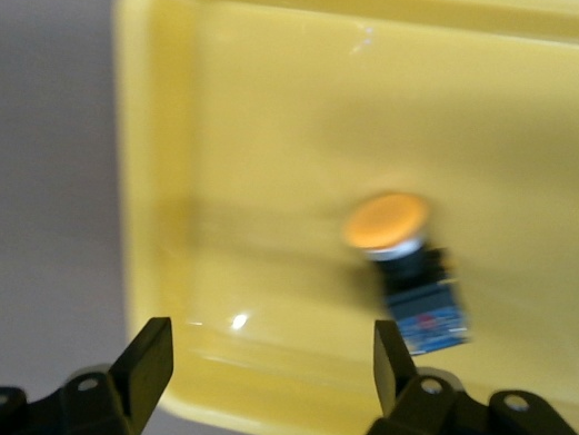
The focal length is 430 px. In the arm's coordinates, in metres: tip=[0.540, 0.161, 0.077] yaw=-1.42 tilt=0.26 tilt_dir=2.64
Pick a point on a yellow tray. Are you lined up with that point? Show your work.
Yellow tray: at (298, 81)
Where the gripper would land: (307, 241)
Error right in the picture ≈ -0.003 m
Error up in the picture ≈ 0.087 m
Picture right, in the arm's axes = (cos(yaw), sin(yaw)) = (cos(-1.42), sin(-1.42)) = (0.150, -0.989)
Picture up, in the arm's axes = (-sin(yaw), cos(yaw)) = (0.989, 0.150)
Move = error right * picture right + error up * picture up = -0.003 * (0.150, -0.989) + 0.087 * (0.989, 0.150) = (0.086, 0.016) m
New position = tip + move = (0.540, 0.161) + (0.086, 0.016) = (0.626, 0.177) m
Distance to move = sqrt(0.086^2 + 0.016^2) = 0.087 m
Lined up (within 0.02 m)? 0.087 >= 0.02, so no
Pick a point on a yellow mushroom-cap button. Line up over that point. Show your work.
Yellow mushroom-cap button: at (389, 218)
Where the gripper would land: (307, 241)
Error right in the picture ≈ 0.044 m
Error up in the picture ≈ 0.027 m
Picture right, in the arm's axes = (cos(yaw), sin(yaw)) = (cos(-1.42), sin(-1.42)) = (0.150, -0.989)
Picture up, in the arm's axes = (-sin(yaw), cos(yaw)) = (0.989, 0.150)
Move = error right * picture right + error up * picture up = 0.044 * (0.150, -0.989) + 0.027 * (0.989, 0.150) = (0.033, -0.039) m
New position = tip + move = (0.540, 0.161) + (0.033, -0.039) = (0.573, 0.122) m
Distance to move = sqrt(0.033^2 + (-0.039)^2) = 0.051 m
Lined up already (within 0.02 m)? 0.051 >= 0.02, so no
